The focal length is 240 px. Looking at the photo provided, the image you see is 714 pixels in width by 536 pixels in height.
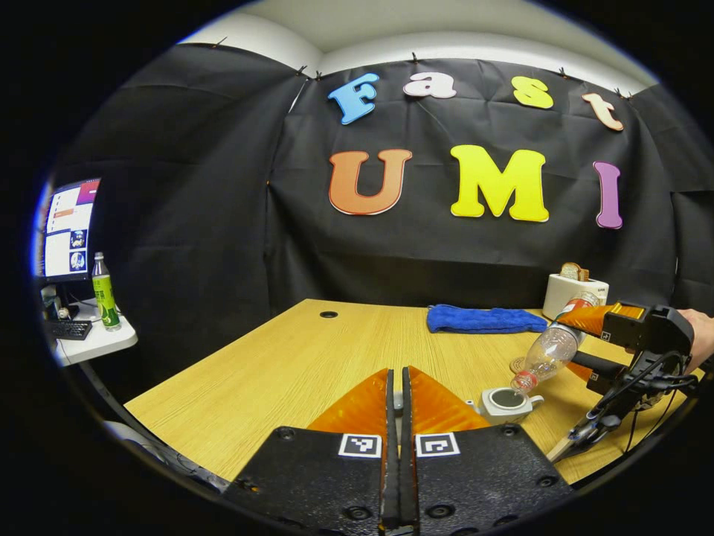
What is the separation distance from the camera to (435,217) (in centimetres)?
71.6

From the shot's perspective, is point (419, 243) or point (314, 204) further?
point (314, 204)

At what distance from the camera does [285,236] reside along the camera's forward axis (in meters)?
0.891

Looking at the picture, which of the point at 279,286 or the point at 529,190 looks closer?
the point at 529,190

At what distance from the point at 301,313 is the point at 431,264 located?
0.430 m

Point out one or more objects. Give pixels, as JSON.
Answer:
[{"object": "lit monitor", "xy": [67, 226]}, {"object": "green-labelled bottle", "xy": [103, 292]}]

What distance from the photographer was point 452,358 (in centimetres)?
40.4

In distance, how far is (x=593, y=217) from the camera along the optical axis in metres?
0.492

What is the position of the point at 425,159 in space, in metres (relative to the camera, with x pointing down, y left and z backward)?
(-0.429, -0.221, -0.720)

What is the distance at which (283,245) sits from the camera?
0.892 meters

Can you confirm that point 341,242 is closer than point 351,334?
No

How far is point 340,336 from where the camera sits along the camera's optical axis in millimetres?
520

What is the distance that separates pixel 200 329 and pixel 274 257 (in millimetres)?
418

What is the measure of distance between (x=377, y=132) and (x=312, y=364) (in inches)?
34.88

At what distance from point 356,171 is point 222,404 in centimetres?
84.8

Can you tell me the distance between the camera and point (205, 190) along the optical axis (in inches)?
24.67

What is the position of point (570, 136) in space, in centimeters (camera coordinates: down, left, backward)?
(-60.0, -77.4, -48.4)

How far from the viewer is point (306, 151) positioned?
0.848 metres
